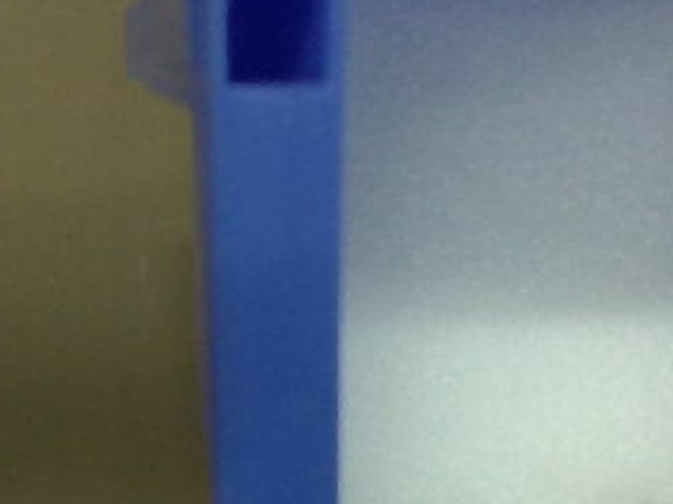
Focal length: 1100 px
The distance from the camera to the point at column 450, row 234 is 24.7 centimetres.
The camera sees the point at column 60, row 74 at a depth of 31.2 centimetres.
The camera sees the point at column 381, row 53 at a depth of 23.9 centimetres.
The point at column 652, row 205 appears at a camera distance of 25.5 centimetres.
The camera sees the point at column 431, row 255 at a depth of 24.7 centimetres.
